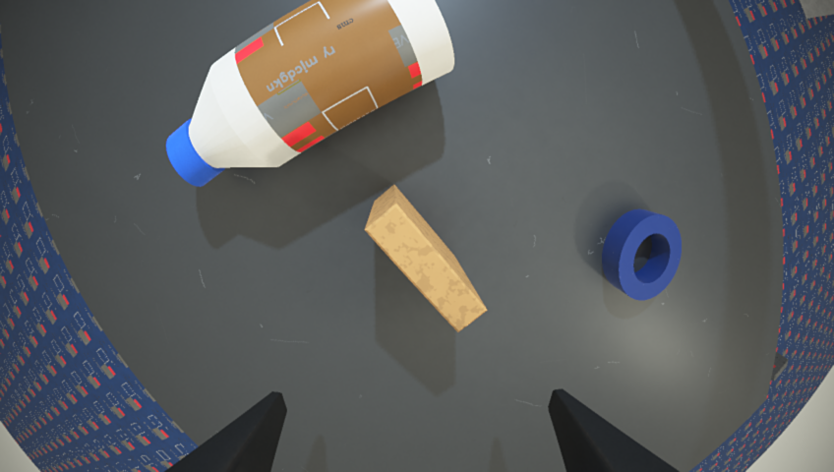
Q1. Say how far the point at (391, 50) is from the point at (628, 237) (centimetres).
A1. 15.9 centimetres

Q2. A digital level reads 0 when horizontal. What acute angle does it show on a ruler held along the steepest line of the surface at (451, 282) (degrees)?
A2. 1°

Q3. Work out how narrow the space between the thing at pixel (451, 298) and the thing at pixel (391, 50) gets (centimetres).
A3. 3.5 centimetres

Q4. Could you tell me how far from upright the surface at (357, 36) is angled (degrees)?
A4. 79°

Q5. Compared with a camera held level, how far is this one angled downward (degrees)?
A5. 76°

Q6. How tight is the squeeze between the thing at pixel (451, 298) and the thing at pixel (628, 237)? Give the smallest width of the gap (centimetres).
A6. 9.5 centimetres

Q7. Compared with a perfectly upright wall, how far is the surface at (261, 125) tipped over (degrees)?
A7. 59°

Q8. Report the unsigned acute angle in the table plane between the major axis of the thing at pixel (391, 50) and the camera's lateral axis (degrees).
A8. 28°

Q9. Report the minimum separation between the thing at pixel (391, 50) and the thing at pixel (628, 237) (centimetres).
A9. 13.2 centimetres

